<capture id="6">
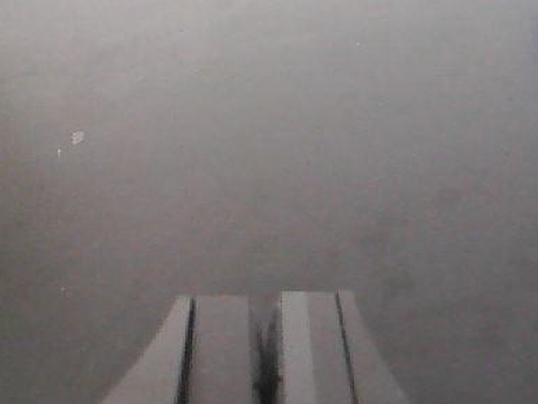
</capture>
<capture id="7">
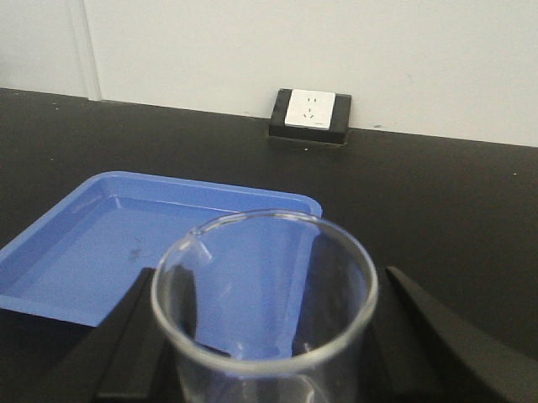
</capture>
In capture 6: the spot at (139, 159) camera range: 15.3 in.
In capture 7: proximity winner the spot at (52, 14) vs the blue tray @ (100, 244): The blue tray @ (100, 244).
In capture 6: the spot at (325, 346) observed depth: 4.0 in.
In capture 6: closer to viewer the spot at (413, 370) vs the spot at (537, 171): The spot at (413, 370).
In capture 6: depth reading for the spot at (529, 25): 17.7 in.
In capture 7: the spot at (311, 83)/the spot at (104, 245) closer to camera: The spot at (104, 245).
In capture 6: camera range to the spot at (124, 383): 3.5 in.
